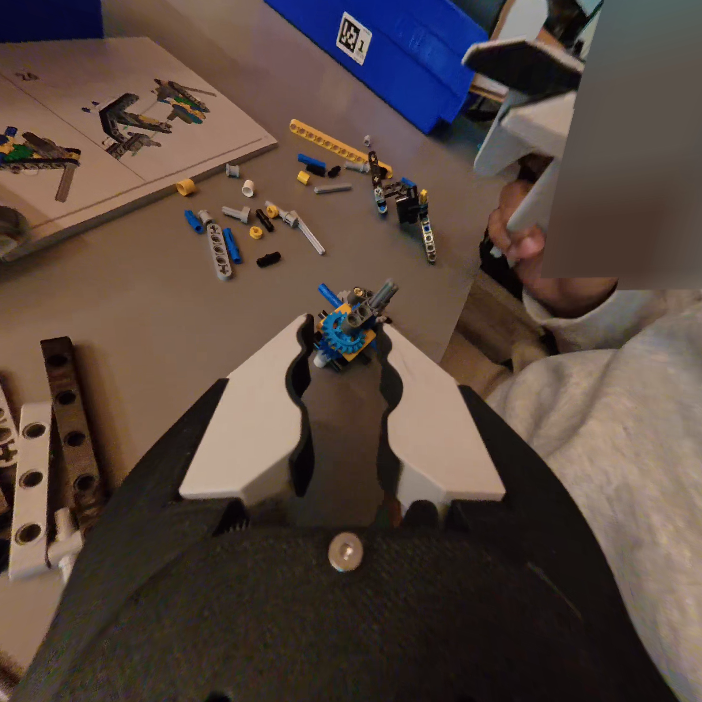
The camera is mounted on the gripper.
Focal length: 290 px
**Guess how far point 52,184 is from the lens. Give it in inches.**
5.7 inches

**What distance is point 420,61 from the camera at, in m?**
0.329 metres

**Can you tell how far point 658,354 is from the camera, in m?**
0.170 metres

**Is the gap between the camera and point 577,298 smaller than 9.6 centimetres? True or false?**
false

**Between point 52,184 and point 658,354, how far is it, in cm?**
33.6 centimetres

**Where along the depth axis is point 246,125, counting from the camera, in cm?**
23.2 centimetres

